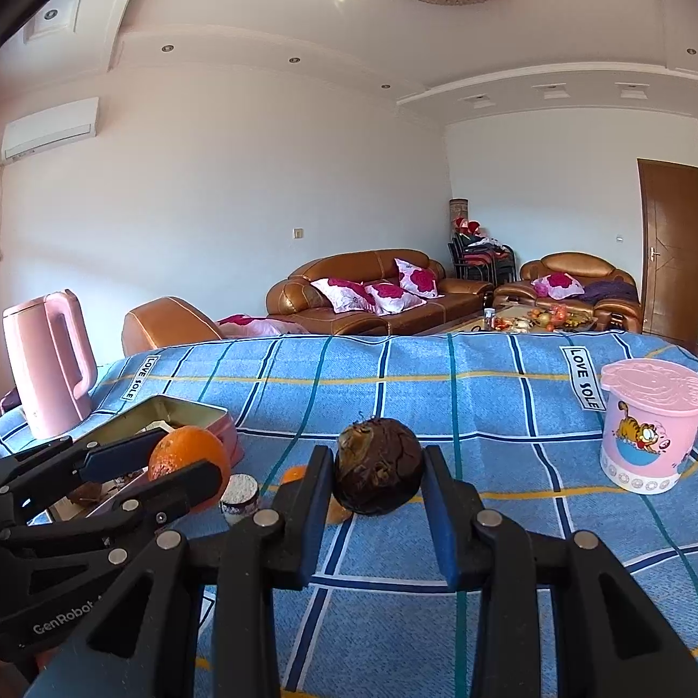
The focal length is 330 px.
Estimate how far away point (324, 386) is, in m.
0.378
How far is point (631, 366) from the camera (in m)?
0.219
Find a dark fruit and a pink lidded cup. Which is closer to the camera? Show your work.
Dark fruit: at (378, 467), depth ≈ 10.4 cm
Pink lidded cup: at (652, 424), depth ≈ 16.6 cm
Depths: 10.4 < 16.6
Closer: dark fruit
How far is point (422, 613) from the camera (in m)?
0.140
